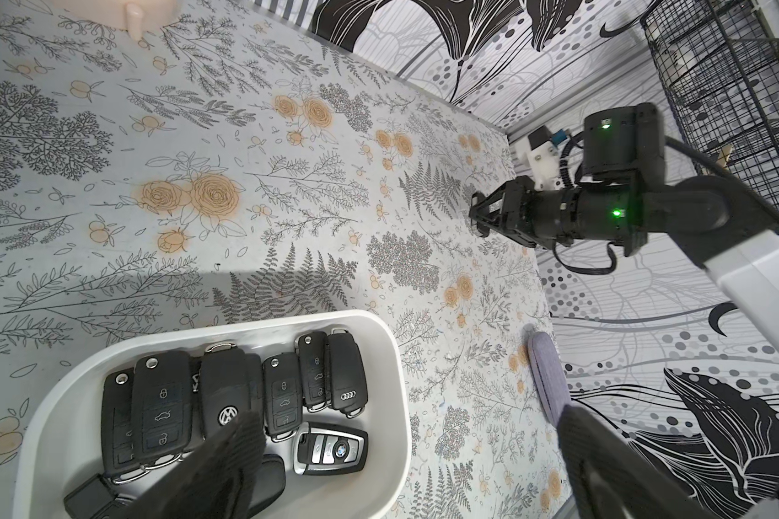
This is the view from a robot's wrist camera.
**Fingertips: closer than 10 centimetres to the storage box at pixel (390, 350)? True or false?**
false

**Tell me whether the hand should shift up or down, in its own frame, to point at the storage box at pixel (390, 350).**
down

